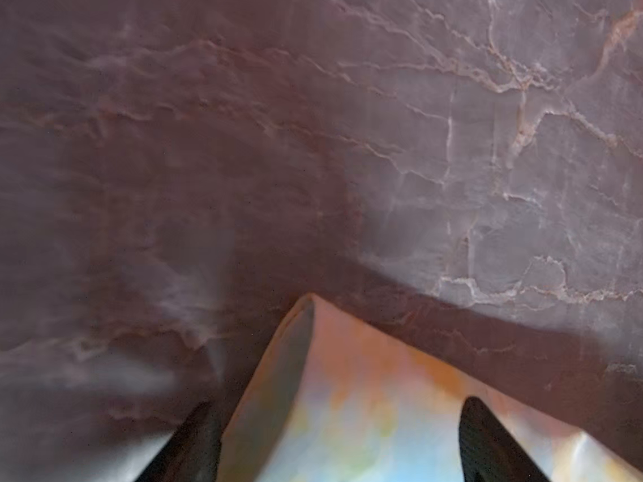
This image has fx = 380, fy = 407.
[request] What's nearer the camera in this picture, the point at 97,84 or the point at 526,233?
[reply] The point at 97,84
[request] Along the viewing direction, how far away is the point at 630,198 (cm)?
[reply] Approximately 18.7 cm
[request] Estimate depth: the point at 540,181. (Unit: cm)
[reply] Approximately 15.3 cm
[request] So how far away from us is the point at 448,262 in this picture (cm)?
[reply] Approximately 13.7 cm
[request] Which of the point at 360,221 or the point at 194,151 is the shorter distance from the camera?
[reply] The point at 194,151
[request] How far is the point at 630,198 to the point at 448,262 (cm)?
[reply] Approximately 12.6 cm
